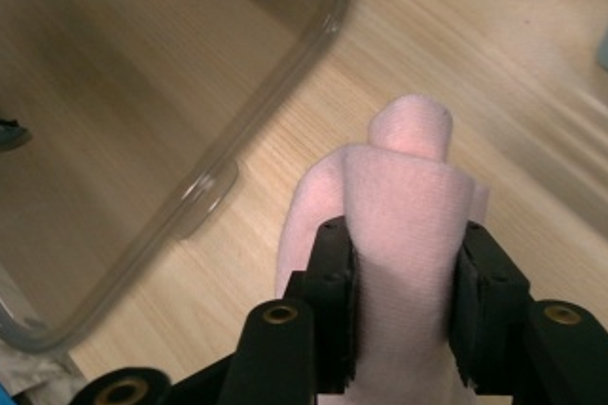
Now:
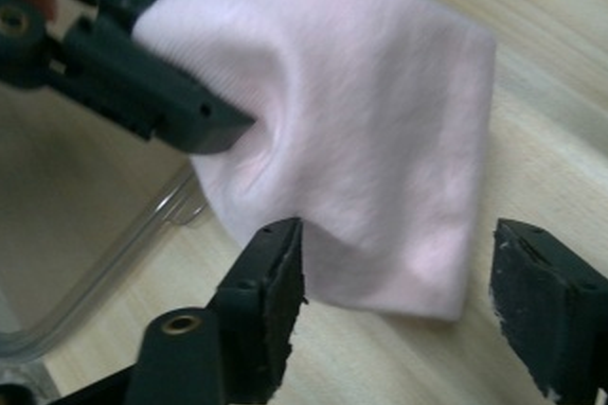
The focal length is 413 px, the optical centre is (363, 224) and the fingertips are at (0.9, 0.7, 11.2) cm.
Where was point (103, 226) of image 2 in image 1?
[110, 237]
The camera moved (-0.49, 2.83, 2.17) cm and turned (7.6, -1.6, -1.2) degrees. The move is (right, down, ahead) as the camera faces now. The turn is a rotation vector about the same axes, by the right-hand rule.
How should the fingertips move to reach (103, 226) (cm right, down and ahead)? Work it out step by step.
Match in image 1: (110, 237)
Lens distortion: small
Corrected for the turn = (110, 237) rotated by (-7.6, 1.6, 1.2) degrees = (122, 287)
Parallax in y = 287 - 226 = 61 px
Pixels from centre = 287 - 224 = 63 px
Depth = (focal length × move down - pixels from centre × move ahead) / parallax = (413 × 2.83 - 63 × 2.17) / 61 = (1168.79 - 136.71) / 61 = 1032.08 / 61 = 16.9 cm
Right of the camera = (x - centre x) × depth / focal length = (103 - 363) × 16.9 / 413 = -10.6 cm
Down from the camera = (y - centre y) × depth / focal length = (226 - 224) × 16.9 / 413 = 0.1 cm
From the fingertips = (right, down, depth) - fingertips = (-10.6, 0.1, 16.9) - (0.9, 0.7, 11.2) = (-11.5, -0.6, 5.7) cm
Between the fingers? no
